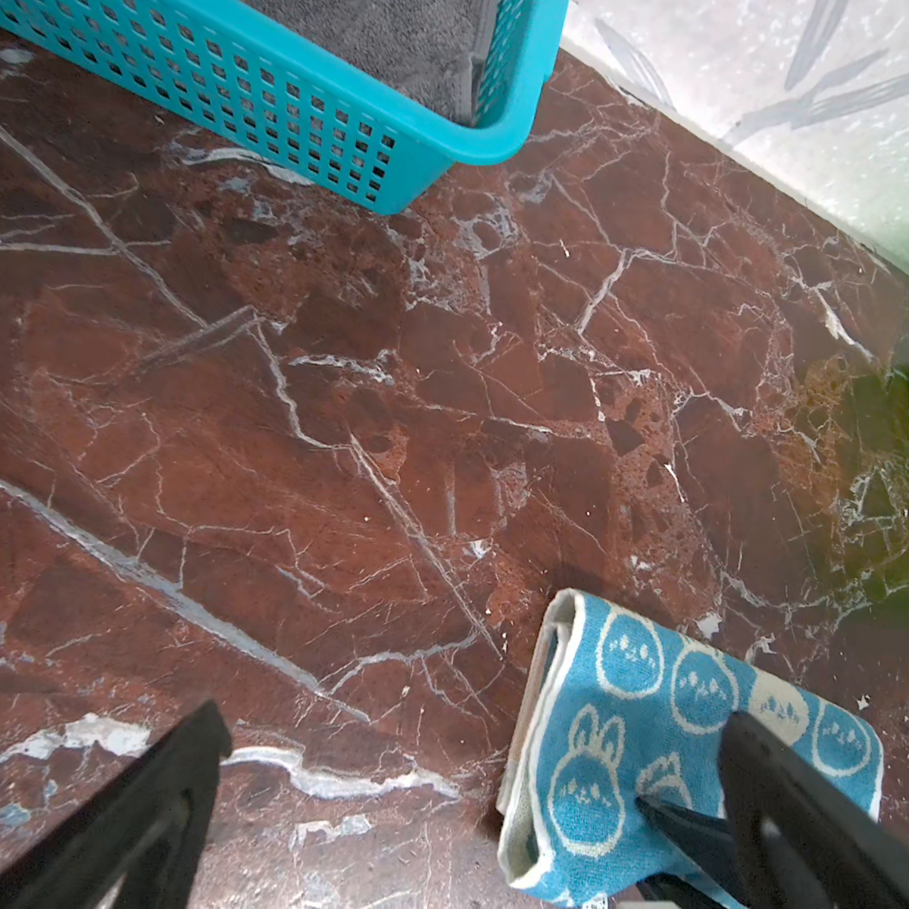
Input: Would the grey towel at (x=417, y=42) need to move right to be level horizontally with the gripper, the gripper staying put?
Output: Yes
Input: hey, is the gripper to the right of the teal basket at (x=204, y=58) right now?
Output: Yes
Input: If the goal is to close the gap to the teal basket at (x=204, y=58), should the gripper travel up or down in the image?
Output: Up
